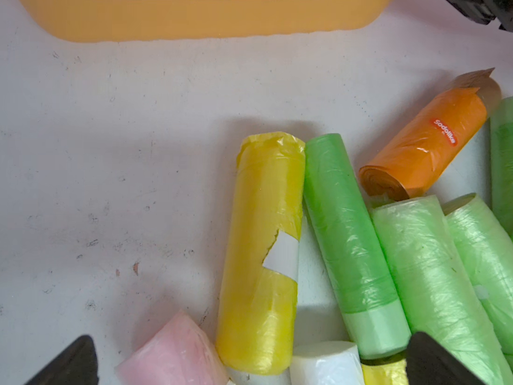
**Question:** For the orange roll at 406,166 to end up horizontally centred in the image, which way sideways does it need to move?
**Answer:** left

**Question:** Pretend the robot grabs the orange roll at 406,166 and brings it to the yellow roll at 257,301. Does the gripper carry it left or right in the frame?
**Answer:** left

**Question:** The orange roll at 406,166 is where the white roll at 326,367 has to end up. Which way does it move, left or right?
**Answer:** right

